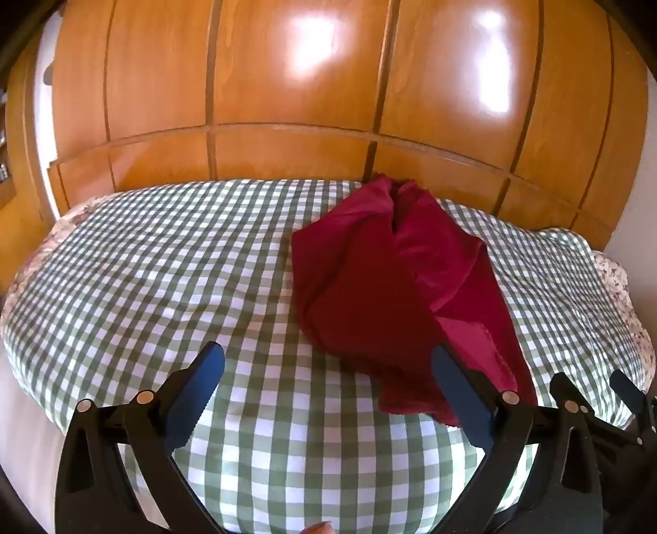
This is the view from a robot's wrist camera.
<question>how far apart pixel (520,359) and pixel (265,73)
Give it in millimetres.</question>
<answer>675 mm</answer>
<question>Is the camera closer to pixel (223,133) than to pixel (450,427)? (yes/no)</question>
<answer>no</answer>
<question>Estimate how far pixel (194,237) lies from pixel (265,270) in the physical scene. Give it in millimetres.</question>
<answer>138 mm</answer>
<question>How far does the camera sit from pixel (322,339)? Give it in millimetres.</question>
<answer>218 mm</answer>
